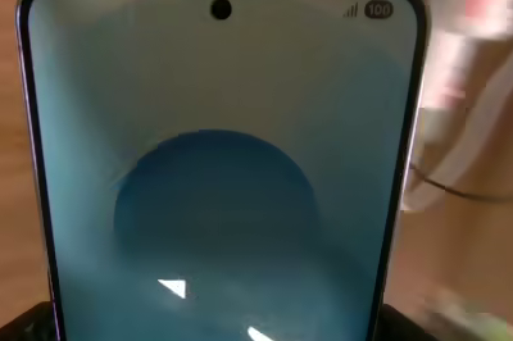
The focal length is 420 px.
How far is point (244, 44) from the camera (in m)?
0.073
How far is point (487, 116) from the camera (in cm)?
54.8
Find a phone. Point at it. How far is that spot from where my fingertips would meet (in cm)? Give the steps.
Where the fingertips would meet: pixel (216, 322), depth ≈ 9.5 cm
Phone: pixel (223, 83), depth ≈ 7.5 cm
Forward = object depth - fingertip depth = 7.5 - 9.5 = -2.0 cm
Right of the fingertips ≈ 0.2 cm
Down from the fingertips ≈ -5.0 cm
Straight-line distance = √(forward² + right² + down²) = √((-2.0)² + 0.2² + (-5.0)²) = 5.4 cm
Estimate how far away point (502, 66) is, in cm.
51.0
